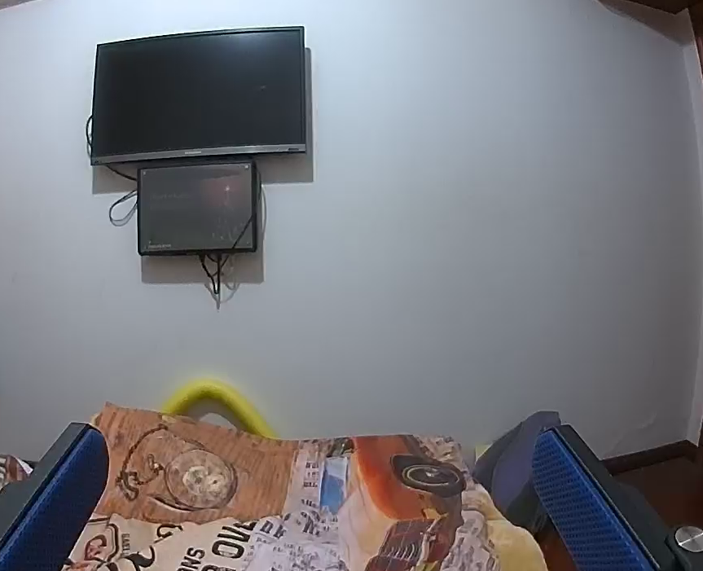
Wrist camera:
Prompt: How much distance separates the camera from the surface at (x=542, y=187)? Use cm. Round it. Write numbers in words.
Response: One hundred seventy-four centimetres

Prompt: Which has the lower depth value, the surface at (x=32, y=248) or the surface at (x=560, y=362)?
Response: The surface at (x=32, y=248)

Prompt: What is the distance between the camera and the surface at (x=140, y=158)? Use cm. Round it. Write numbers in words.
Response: One hundred fifty-one centimetres

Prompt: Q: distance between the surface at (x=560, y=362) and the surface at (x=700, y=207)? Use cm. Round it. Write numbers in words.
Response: One hundred centimetres

